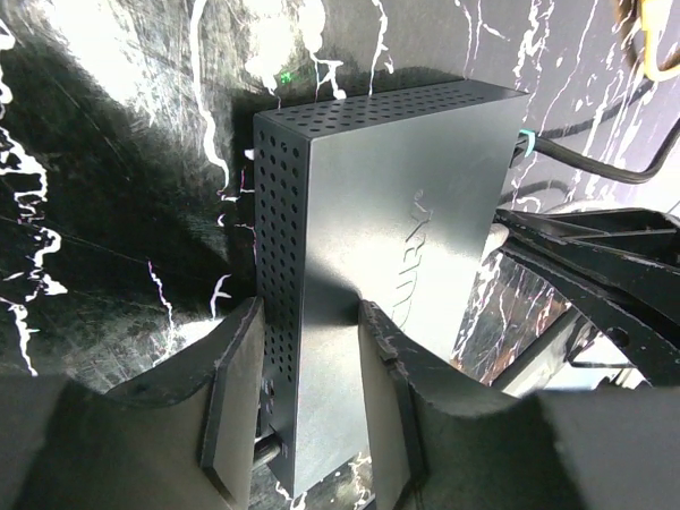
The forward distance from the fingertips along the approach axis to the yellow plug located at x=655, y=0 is 6.4 in.
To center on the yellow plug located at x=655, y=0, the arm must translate right.
